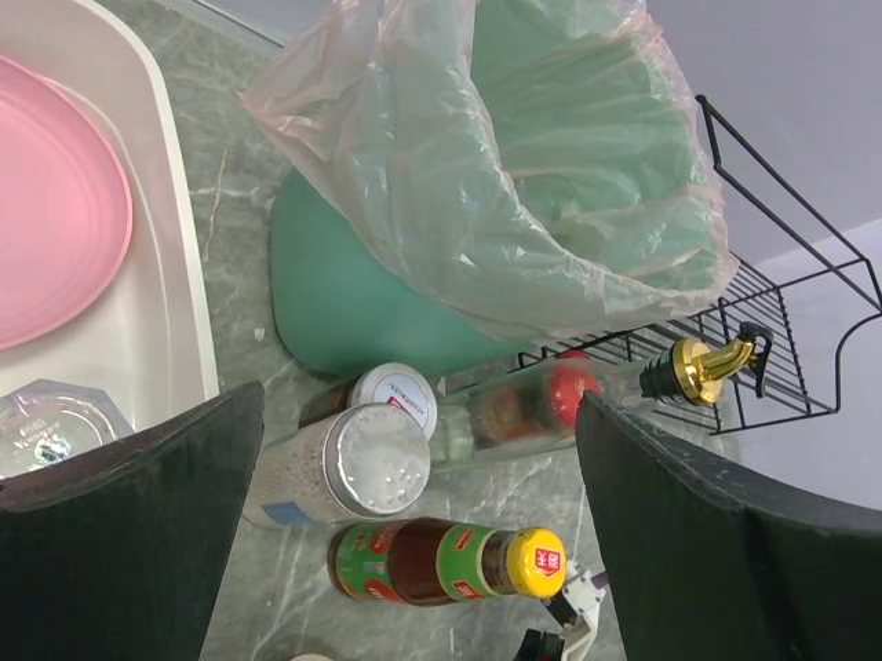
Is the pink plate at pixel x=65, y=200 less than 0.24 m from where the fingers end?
no
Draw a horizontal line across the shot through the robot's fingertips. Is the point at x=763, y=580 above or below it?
below
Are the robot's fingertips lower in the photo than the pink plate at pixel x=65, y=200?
yes
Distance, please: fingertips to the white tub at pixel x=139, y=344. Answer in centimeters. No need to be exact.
27 cm
